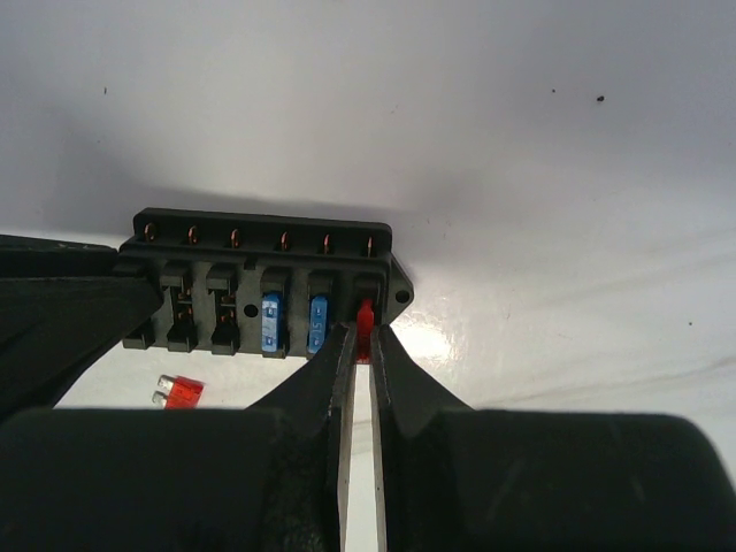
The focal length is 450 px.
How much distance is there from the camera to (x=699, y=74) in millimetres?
148

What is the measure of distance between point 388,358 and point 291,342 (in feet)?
0.232

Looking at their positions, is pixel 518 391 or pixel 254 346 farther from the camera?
pixel 518 391

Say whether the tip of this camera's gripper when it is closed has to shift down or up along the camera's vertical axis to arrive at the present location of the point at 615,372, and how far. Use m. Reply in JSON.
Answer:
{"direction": "down", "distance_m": 0.022}

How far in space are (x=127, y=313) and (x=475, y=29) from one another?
0.472 feet

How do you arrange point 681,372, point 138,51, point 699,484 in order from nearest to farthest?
1. point 699,484
2. point 138,51
3. point 681,372

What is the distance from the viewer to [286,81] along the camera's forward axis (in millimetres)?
149

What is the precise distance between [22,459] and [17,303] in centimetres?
10.2

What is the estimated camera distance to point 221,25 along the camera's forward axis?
0.468 ft

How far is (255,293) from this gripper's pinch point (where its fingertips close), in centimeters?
3.9

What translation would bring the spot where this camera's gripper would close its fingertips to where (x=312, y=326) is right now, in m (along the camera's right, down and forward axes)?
(-0.015, -0.002, 0.009)

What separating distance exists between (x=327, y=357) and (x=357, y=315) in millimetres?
42

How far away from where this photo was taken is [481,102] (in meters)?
0.151

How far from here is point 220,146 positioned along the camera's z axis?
157 mm

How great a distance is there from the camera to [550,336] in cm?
18.7

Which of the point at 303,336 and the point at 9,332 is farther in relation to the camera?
the point at 303,336

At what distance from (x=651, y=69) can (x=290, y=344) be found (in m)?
0.156

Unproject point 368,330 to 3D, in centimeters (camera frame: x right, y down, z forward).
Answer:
(-0.1, 1.7, 14.8)

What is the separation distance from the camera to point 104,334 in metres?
0.137

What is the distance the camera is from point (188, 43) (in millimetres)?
145

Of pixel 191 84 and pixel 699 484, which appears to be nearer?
pixel 699 484

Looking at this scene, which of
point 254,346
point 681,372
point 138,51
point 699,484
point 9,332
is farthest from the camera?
point 681,372

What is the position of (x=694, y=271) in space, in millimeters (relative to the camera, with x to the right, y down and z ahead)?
(127, -3, 176)

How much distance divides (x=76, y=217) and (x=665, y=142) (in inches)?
8.47

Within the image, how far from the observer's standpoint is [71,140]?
0.514ft

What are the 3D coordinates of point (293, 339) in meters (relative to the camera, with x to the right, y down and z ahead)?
(-0.029, 0.023, 0.171)

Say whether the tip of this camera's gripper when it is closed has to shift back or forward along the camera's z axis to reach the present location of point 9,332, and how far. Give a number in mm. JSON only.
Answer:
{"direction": "back", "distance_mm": 37}
